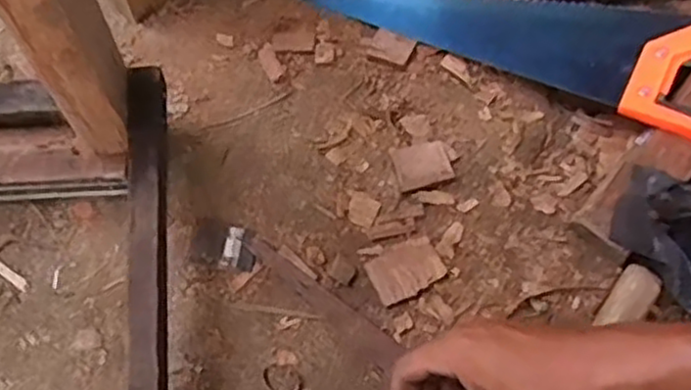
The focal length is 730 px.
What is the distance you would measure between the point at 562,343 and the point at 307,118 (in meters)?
0.309

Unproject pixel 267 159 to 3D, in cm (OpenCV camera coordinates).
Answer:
(-6.6, -3.0, 61.9)

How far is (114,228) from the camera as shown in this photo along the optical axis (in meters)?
0.597

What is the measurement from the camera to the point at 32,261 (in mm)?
588

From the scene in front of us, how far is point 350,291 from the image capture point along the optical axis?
57.8 cm

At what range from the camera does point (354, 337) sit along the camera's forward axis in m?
0.560

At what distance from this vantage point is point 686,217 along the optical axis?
0.550m

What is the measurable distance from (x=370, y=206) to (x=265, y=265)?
0.099 m

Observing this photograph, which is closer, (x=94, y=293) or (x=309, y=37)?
(x=94, y=293)

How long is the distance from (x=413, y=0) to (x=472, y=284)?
0.869 feet

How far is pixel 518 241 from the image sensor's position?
596 millimetres

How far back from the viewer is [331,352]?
56.0cm

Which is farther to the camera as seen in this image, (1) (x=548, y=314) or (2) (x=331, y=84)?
(2) (x=331, y=84)

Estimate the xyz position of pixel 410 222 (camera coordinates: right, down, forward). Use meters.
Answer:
(0.053, 0.023, 0.595)

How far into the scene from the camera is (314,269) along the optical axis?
1.913 feet

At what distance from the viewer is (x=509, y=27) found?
2.016 ft

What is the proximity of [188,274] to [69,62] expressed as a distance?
20.2cm

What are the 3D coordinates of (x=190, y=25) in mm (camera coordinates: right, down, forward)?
(-142, -155, 664)

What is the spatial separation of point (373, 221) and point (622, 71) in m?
0.239

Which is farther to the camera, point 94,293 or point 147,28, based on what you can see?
point 147,28

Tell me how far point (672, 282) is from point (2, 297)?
20.16 inches
